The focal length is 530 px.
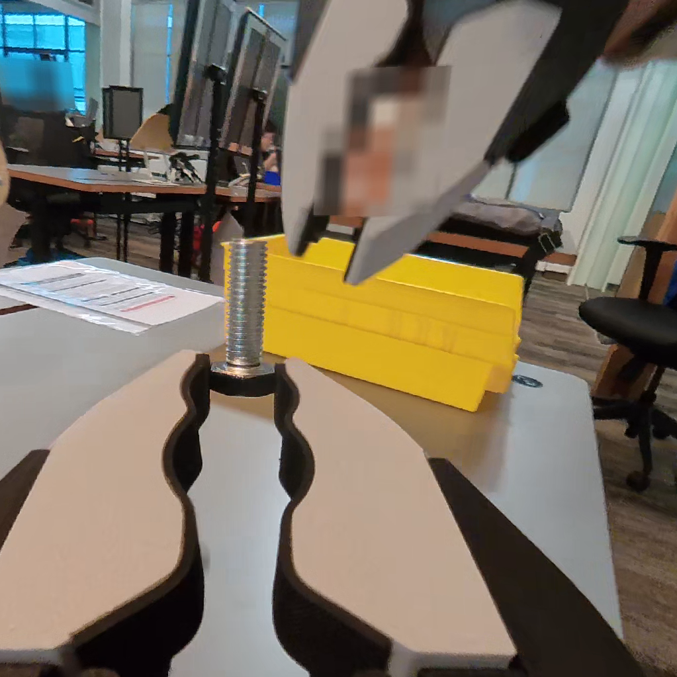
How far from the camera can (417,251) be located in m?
1.88

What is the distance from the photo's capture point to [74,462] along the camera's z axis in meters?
0.08

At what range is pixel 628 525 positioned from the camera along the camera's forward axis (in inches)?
72.50

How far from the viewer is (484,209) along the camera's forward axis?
1.82 metres

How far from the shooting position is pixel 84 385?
410mm

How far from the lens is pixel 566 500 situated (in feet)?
1.28

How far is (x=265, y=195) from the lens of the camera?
12.073 ft

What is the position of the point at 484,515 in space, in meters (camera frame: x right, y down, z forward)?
(0.021, 0.028, 0.085)

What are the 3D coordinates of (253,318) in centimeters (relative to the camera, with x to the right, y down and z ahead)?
(-2.2, -0.4, 12.9)

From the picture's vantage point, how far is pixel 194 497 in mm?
298

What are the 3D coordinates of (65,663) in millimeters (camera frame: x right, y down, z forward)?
(-32, 38, 54)

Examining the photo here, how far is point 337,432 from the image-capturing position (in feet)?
0.33
